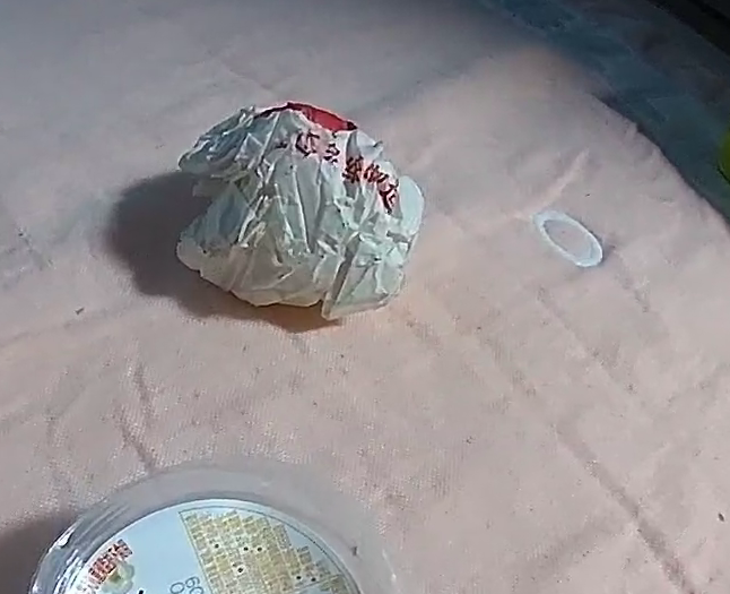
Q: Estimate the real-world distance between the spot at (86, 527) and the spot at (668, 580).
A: 14.6 centimetres
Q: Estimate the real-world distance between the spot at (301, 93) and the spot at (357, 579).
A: 20.8 centimetres
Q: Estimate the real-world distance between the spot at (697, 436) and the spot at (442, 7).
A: 27.2 centimetres
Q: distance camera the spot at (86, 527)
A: 10.7 centimetres
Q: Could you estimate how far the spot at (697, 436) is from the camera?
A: 19.9 centimetres
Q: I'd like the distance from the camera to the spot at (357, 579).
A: 11.3 centimetres
